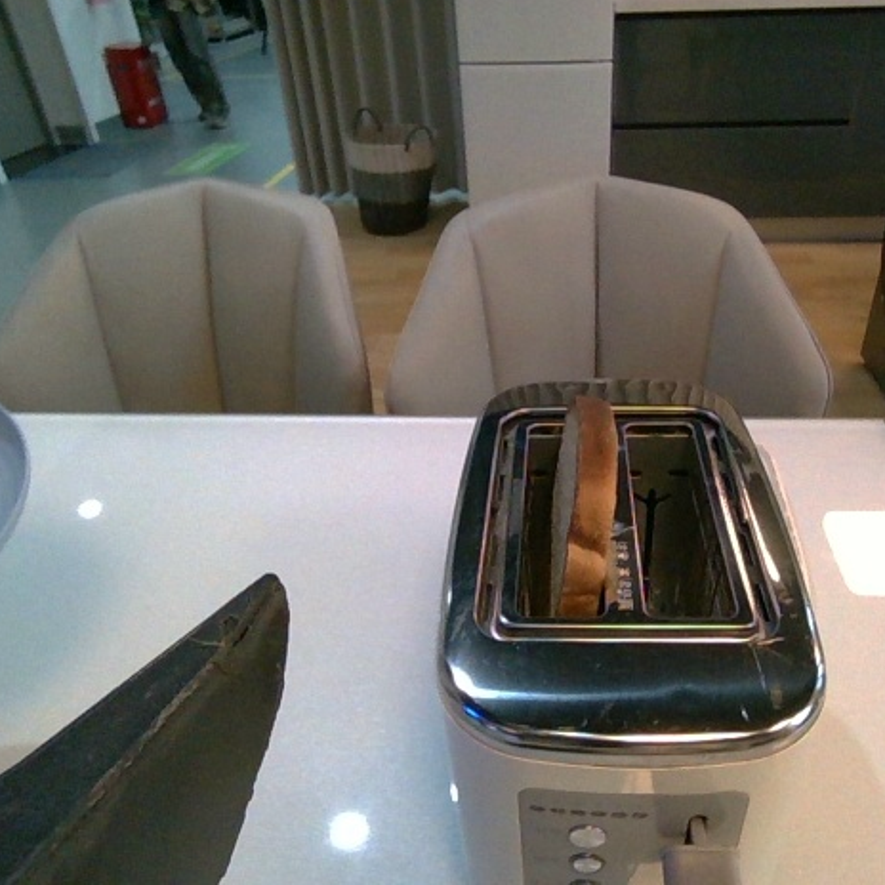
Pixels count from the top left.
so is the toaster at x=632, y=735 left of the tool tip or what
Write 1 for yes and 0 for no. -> 0
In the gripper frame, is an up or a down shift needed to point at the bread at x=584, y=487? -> Down
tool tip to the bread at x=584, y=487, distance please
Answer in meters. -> 0.221 metres
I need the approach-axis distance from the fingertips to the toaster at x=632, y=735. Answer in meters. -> 0.097 metres
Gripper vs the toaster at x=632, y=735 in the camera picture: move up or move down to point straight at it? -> Down
